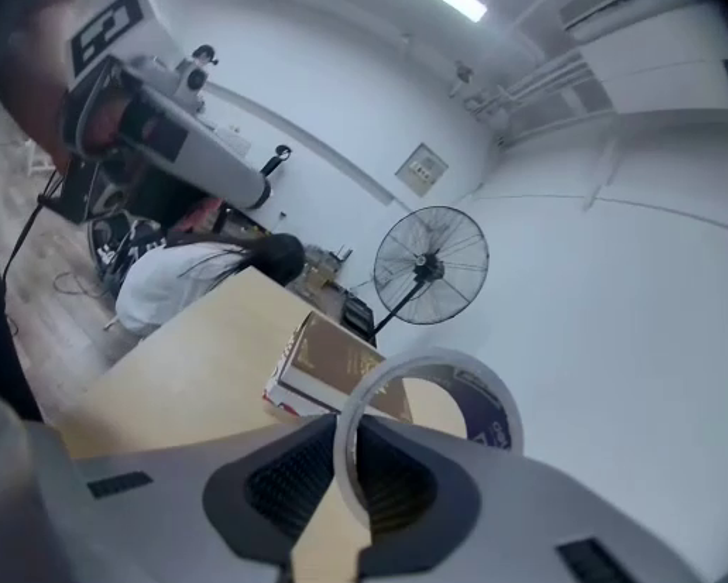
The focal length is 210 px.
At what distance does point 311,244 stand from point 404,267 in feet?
5.846

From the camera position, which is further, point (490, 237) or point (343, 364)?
point (490, 237)

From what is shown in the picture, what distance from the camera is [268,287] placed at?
0.510 m

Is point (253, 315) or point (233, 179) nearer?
point (233, 179)

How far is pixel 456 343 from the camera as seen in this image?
134.8cm

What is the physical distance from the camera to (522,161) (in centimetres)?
192.6

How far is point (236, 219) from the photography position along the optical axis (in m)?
2.588

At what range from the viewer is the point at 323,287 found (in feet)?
9.228

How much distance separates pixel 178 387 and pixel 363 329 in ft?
7.858

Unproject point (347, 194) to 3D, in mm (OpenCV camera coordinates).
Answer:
(-197, -1276, 2684)

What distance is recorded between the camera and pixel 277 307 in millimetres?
479

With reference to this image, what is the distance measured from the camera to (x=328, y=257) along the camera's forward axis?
2710 millimetres

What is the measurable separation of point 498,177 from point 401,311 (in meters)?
2.145

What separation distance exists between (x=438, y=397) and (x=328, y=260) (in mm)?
2304

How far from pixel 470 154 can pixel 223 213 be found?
9.511 feet

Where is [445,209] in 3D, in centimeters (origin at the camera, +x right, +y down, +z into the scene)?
(51.0, -51.4, 128.0)

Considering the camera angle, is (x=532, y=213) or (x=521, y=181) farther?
(x=521, y=181)

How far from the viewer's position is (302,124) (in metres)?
2.294

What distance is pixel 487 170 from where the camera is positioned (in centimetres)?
248.9

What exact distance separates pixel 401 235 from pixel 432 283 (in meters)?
0.378

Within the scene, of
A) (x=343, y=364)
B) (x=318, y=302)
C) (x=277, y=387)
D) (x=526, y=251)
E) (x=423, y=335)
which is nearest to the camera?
(x=277, y=387)

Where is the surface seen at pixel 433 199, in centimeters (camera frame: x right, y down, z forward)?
(91.8, -120.1, 267.0)

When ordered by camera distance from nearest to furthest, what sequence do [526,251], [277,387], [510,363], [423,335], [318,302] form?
1. [277,387]
2. [510,363]
3. [526,251]
4. [423,335]
5. [318,302]
